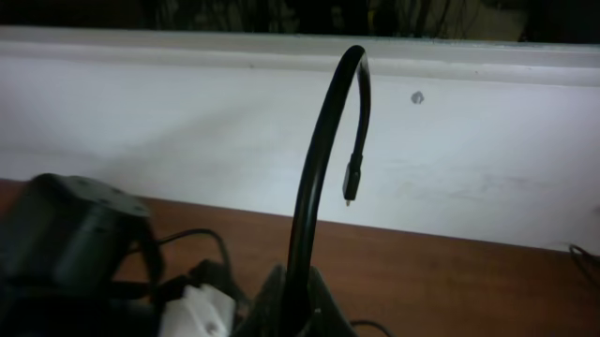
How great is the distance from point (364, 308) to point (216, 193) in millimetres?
387

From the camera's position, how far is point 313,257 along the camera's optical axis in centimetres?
62.1

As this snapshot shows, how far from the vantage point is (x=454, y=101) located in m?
0.42

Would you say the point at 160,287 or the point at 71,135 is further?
the point at 71,135

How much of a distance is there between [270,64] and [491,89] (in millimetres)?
301

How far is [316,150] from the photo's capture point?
9.3cm

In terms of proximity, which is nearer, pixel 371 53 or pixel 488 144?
pixel 371 53

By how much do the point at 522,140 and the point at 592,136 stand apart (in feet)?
0.27

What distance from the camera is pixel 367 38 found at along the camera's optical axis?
43.2cm

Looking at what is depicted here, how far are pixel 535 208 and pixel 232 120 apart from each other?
0.56m

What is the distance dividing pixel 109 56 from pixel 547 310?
0.86 meters

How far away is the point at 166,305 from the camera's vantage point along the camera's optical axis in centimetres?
23.3

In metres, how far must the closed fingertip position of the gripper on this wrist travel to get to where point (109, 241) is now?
0.16

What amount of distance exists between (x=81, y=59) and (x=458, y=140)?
0.61 metres

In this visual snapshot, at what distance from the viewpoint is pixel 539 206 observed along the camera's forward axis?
1.752 feet

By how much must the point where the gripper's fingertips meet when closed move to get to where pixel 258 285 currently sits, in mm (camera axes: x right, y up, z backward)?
(-75, -192, -490)

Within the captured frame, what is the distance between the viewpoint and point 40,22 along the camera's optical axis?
53.7 centimetres

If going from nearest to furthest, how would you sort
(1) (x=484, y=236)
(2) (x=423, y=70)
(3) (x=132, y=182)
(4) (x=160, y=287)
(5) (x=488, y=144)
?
(4) (x=160, y=287) → (2) (x=423, y=70) → (5) (x=488, y=144) → (1) (x=484, y=236) → (3) (x=132, y=182)

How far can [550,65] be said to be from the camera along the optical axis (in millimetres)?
384

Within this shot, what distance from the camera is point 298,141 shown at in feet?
1.72

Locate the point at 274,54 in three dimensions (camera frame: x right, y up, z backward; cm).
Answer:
(-3.3, 16.3, -43.6)

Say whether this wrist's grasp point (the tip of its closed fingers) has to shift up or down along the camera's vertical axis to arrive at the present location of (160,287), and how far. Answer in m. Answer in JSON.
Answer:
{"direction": "down", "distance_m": 0.067}

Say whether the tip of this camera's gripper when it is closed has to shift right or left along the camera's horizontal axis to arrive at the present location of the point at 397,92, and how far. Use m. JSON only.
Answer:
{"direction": "right", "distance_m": 0.140}

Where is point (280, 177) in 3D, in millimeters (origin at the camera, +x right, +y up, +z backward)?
(-33, -19, -604)

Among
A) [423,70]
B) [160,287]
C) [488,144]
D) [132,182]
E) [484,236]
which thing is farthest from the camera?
[132,182]

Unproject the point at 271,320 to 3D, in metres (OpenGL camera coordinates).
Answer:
(-0.005, -0.031, -0.061)

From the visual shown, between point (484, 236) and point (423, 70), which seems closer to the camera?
point (423, 70)
